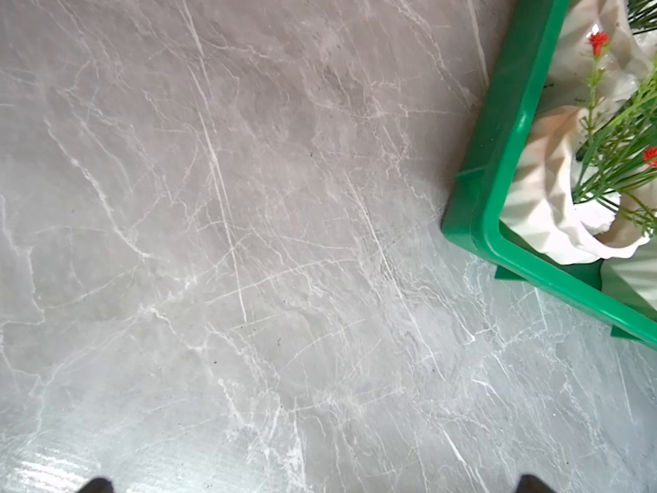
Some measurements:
From the lens, the spot at pixel column 270, row 439 is about 10 in away.
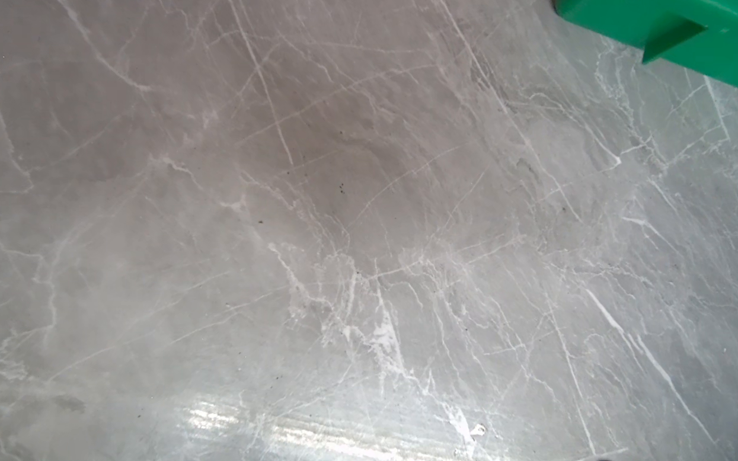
From the lens, the spot at pixel column 590, row 418 is about 8 in away.
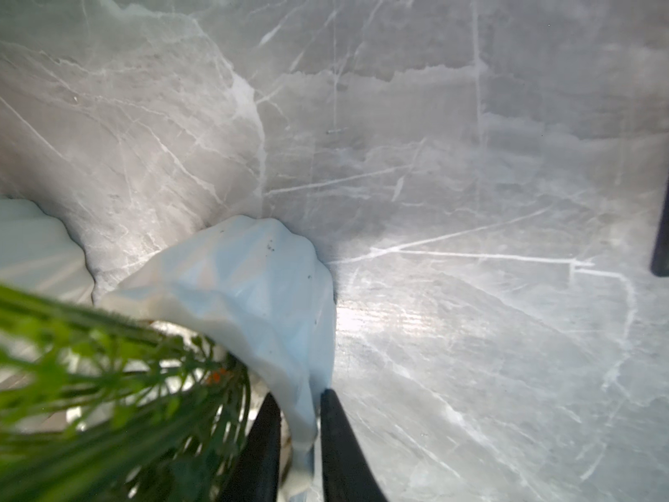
From the lens, the spot at pixel column 495, row 412 is about 7 in away.
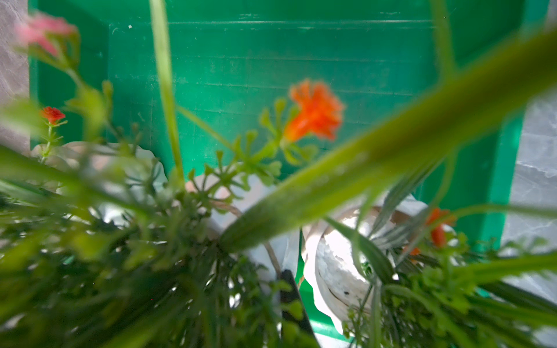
From the lens, the spot at pixel column 184, row 153 is about 9 in away.
